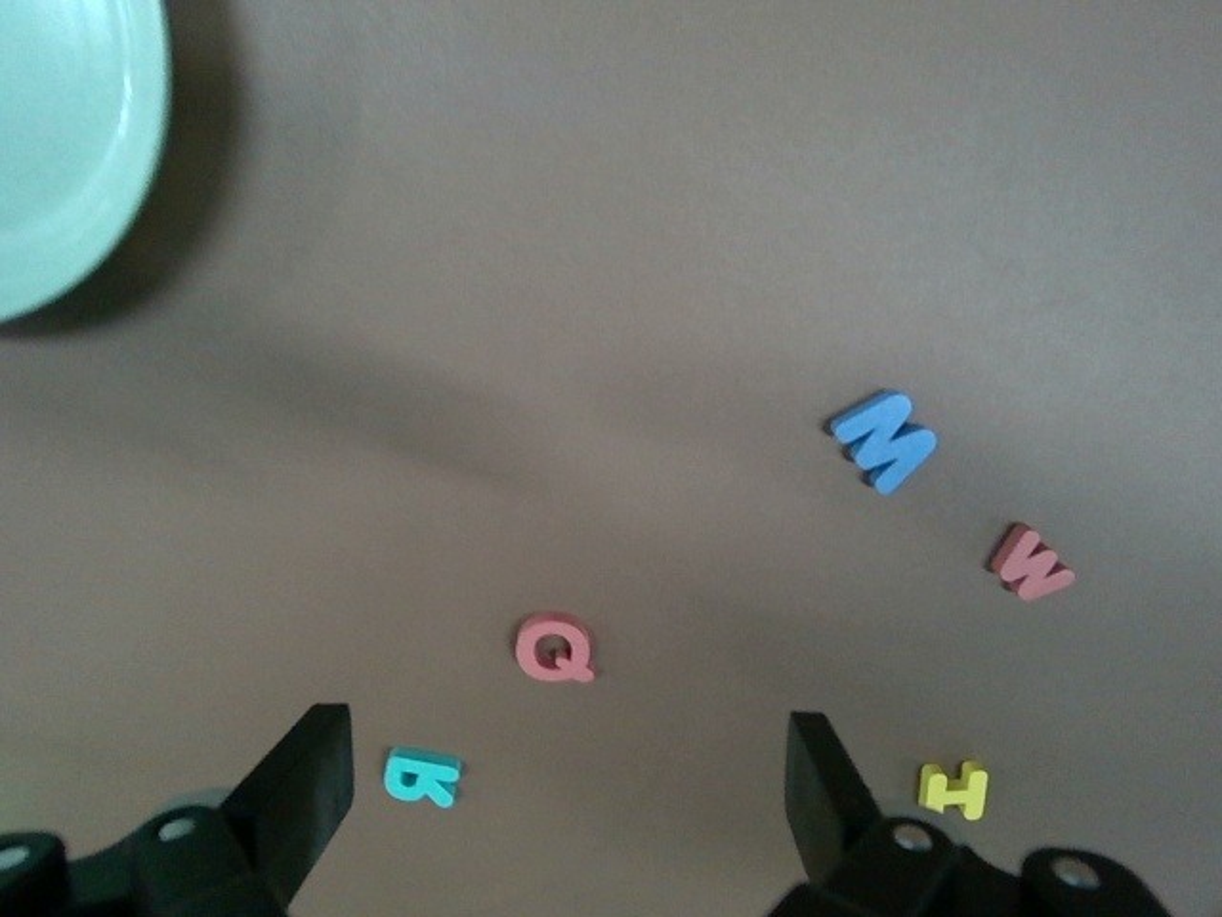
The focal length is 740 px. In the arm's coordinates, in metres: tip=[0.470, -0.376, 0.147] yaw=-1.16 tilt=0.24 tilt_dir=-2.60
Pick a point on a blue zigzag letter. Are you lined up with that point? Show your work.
Blue zigzag letter: pixel (888, 447)
Going straight down, the gripper lands at: (579, 495)
Error right in the picture ≈ 0.126 m
Error up in the picture ≈ 0.019 m
Picture right, in the arm's axes = (cos(yaw), sin(yaw)) = (cos(-1.16), sin(-1.16)) = (0.399, -0.917)
Picture up, in the arm's axes = (-sin(yaw), cos(yaw)) = (0.917, 0.399)
Move = error right × picture right + error up × picture up = 0.126 × (0.399, -0.917) + 0.019 × (0.917, 0.399) = (0.068, -0.108) m
New position = tip + move = (0.470, -0.376) + (0.068, -0.108) = (0.538, -0.484) m
Distance to move = √(0.068² + (-0.108)²) = 0.128 m
Lined up (within 0.02 m)? 0.128 ≥ 0.02, so no
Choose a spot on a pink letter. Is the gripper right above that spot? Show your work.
Pink letter: pixel (566, 663)
Going straight down, the gripper lands at: (579, 495)
Error right in the picture ≈ -0.009 m
Error up in the picture ≈ -0.080 m
Picture right, in the arm's axes = (cos(yaw), sin(yaw)) = (cos(-1.16), sin(-1.16)) = (0.399, -0.917)
Picture up, in the arm's axes = (-sin(yaw), cos(yaw)) = (0.917, 0.399)
Move = error right × picture right + error up × picture up = -0.009 × (0.399, -0.917) + (-0.080) × (0.917, 0.399) = (-0.077, -0.024) m
New position = tip + move = (0.470, -0.376) + (-0.077, -0.024) = (0.393, -0.400) m
Distance to move = √((-0.077)² + (-0.024)²) = 0.081 m
Lined up (within 0.02 m)? 0.081 ≥ 0.02, so no
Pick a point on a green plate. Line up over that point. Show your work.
Green plate: pixel (83, 62)
Going straight down, the gripper lands at: (579, 495)
Error right in the picture ≈ -0.159 m
Error up in the picture ≈ 0.163 m
Picture right, in the arm's axes = (cos(yaw), sin(yaw)) = (cos(-1.16), sin(-1.16)) = (0.399, -0.917)
Picture up, in the arm's axes = (-sin(yaw), cos(yaw)) = (0.917, 0.399)
Move = error right × picture right + error up × picture up = -0.159 × (0.399, -0.917) + 0.163 × (0.917, 0.399) = (0.086, 0.211) m
New position = tip + move = (0.470, -0.376) + (0.086, 0.211) = (0.556, -0.165) m
Distance to move = √(0.086² + 0.211²) = 0.228 m
Lined up before moving (within 0.02 m)? 0.228 ≥ 0.02, so no
